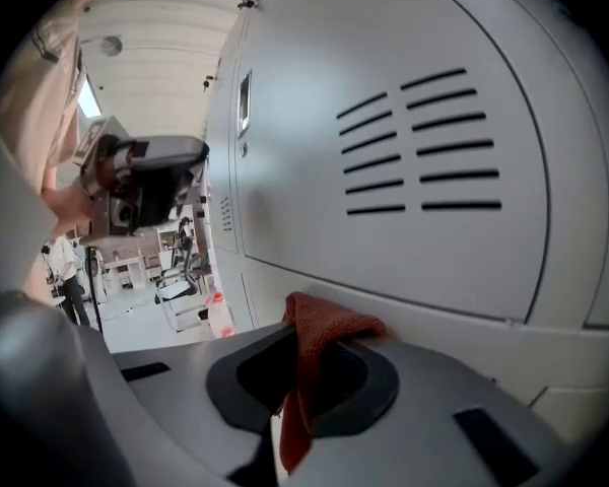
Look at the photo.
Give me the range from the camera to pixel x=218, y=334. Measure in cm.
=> 104.7
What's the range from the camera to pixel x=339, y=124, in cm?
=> 7.3
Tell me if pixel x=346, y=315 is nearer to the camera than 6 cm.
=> no
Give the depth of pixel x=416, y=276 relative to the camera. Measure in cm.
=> 5.9
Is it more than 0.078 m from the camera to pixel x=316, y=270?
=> yes
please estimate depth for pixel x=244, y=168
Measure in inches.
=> 7.0
